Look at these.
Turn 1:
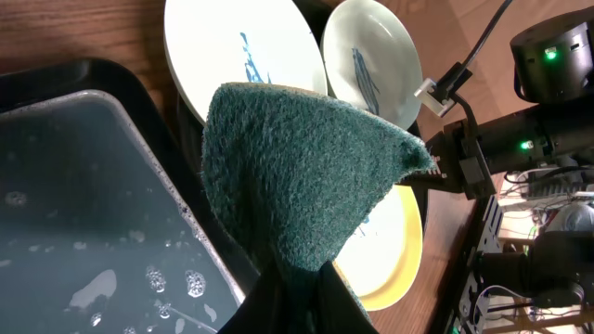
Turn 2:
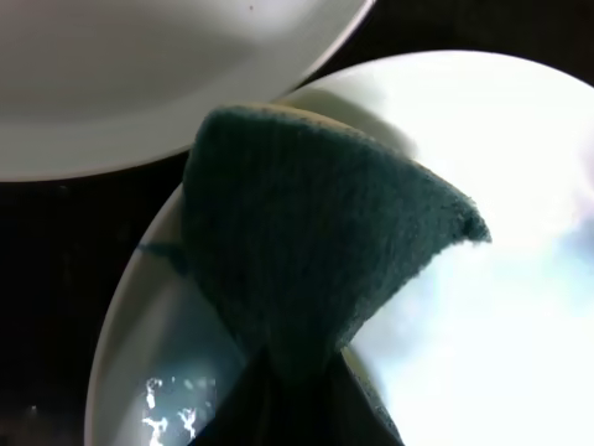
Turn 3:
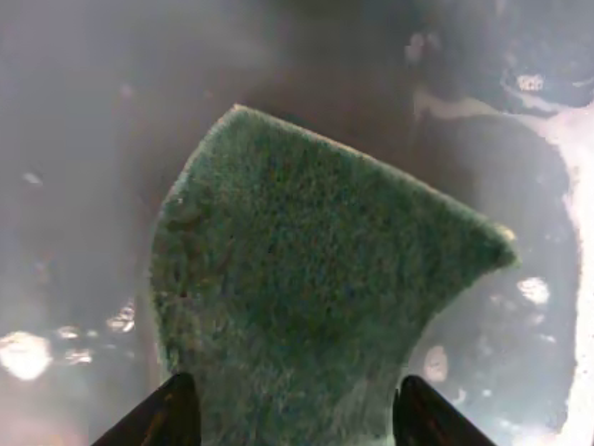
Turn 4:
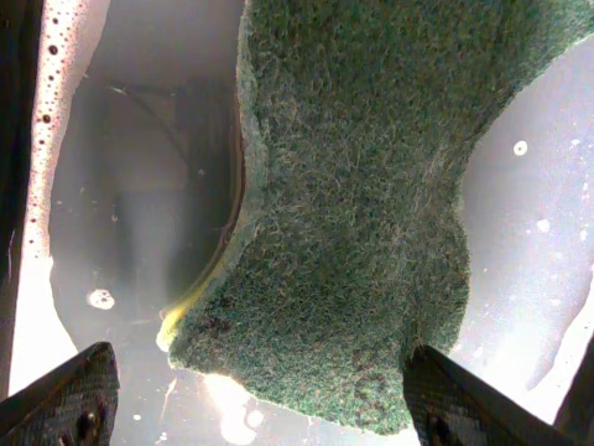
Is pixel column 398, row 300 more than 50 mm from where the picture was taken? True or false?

true

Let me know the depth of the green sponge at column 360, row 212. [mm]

approximately 86 mm

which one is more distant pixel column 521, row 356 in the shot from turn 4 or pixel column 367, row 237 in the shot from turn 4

pixel column 521, row 356 in the shot from turn 4

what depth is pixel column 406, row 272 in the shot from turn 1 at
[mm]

approximately 356 mm

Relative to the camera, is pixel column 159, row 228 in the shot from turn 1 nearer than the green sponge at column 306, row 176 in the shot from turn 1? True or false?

false

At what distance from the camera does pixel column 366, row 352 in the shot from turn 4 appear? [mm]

approximately 94 mm

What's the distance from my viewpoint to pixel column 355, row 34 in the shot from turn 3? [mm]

approximately 112 mm

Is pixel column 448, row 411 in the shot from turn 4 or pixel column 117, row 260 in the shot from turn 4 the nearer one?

pixel column 448, row 411 in the shot from turn 4

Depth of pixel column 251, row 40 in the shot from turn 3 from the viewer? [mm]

approximately 111 mm

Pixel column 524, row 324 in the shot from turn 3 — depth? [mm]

approximately 116 mm

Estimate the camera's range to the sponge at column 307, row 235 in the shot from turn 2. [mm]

approximately 85 mm

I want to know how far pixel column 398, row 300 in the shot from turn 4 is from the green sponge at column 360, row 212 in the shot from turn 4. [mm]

approximately 23 mm

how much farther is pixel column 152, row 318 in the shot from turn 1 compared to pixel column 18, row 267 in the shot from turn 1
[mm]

approximately 33 mm

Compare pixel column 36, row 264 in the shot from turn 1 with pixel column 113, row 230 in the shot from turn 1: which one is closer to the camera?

pixel column 36, row 264 in the shot from turn 1

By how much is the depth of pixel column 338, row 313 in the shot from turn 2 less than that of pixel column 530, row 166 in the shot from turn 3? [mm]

31 mm

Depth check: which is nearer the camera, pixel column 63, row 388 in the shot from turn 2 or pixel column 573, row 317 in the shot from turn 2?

pixel column 63, row 388 in the shot from turn 2

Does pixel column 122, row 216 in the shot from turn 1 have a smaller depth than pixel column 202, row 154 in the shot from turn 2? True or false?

false

